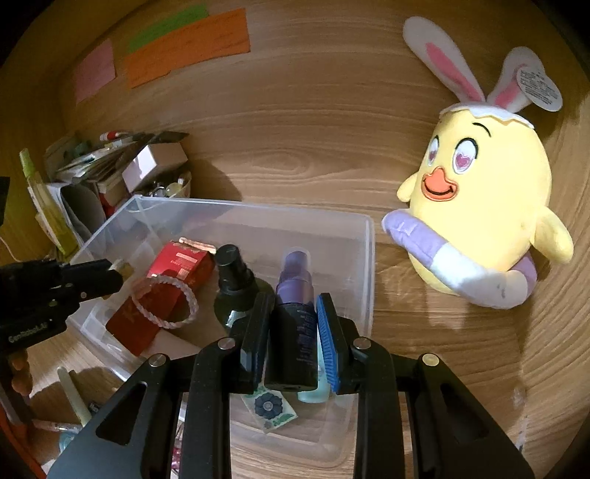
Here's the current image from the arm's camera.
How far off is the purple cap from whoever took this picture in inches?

4.6

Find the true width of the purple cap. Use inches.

0.7

